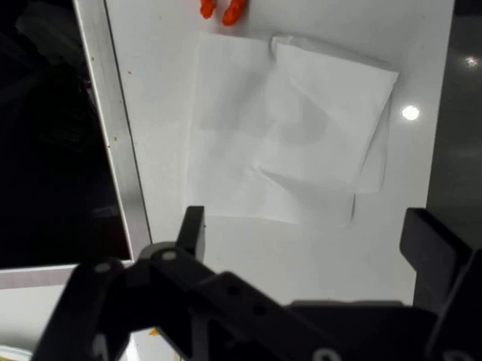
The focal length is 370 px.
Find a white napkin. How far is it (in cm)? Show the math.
Position in the image: (291, 99)
Edges: (281, 221), (300, 38)
Size in pixels = sqrt((300 - 281)^2 + (221 - 38)^2) = 184 px
Physical size ≈ 12.5 cm
Distance = focal length * physical size / size in pixels = 370 * 12.5 / 184 = 25.1 cm
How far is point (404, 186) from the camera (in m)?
0.26
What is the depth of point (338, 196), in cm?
26.5
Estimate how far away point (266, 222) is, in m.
0.27
